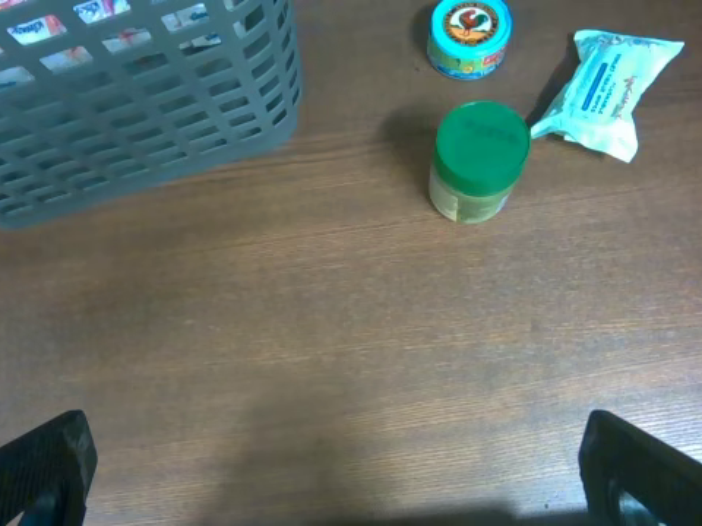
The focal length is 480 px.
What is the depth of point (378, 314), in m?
0.40
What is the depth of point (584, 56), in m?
0.42
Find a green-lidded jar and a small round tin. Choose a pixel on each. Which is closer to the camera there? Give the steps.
Green-lidded jar: pixel (481, 145), depth ~ 33.7 cm
Small round tin: pixel (471, 24), depth ~ 42.8 cm
Depths: 33.7 < 42.8
Answer: green-lidded jar
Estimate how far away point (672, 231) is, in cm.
38.6
